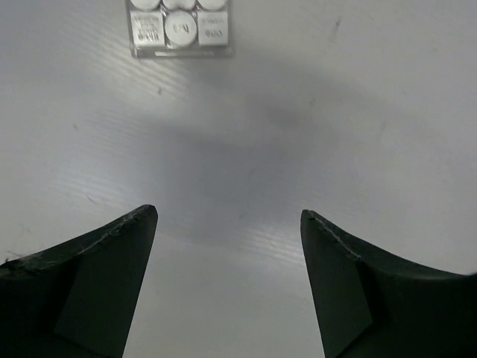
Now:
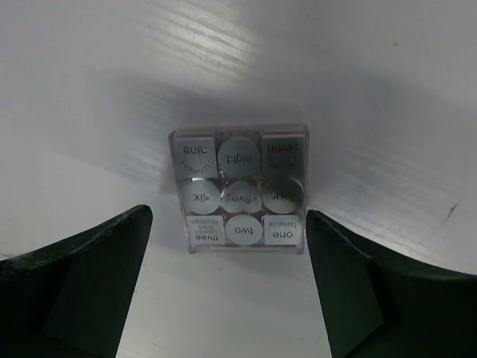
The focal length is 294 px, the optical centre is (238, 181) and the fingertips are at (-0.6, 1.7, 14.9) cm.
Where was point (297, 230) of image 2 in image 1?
[225, 29]
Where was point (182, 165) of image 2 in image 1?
out of view
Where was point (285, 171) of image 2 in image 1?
out of view
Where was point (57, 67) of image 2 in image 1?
out of view
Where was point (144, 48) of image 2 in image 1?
out of view
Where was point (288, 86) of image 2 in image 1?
out of view
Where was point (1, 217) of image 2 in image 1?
out of view
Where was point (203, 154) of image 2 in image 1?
out of view
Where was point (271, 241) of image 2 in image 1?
[204, 40]
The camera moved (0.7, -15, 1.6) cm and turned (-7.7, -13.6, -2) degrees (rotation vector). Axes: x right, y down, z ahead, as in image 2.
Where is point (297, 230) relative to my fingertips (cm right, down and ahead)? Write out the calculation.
Same point in image 1: (225, 29)
Lens distortion: small
Corrected for the turn = (225, 29) rotated by (7.7, 13.6, 2) degrees = (304, -28)
Shift in y = -28 - 230 = -258 px
Pixels from centre = -28 - 181 = -209 px
Depth = (focal length * move down - pixels from centre * move ahead) / shift = (294 * (-15) - (-209) * 1.6) / (-258) = (-4410 - (-334.4)) / (-258) = -4075.6 / (-258) = 15.8 cm
Right of the camera = (x - centre x) * depth / focal length = (297 - 238) * 15.8 / 294 = 3.2 cm
Down from the camera = (y - centre y) * depth / focal length = (230 - 181) * 15.8 / 294 = 2.6 cm
From the fingertips = (right, down, depth) - fingertips = (3.2, 2.6, 15.8) - (-0.6, 1.7, 14.9) = (3.8, 0.9, 0.9) cm
Between the fingers? maybe
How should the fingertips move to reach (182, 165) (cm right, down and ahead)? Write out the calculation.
Same point in image 1: out of view, so can't triangulate
Estimated depth ≈ 14.5 cm
Right of the camera = (x - centre x) * depth / focal length = (182 - 238) * 14.5 / 294 = -2.8 cm
Down from the camera = (y - centre y) * depth / focal length = (165 - 181) * 14.5 / 294 = -0.8 cm
From the fingertips = (right, down, depth) - fingertips = (-2.8, -0.8, 14.5) - (-0.6, 1.7, 14.9) = (-2.2, -2.5, -0.4) cm
Between the fingers? no
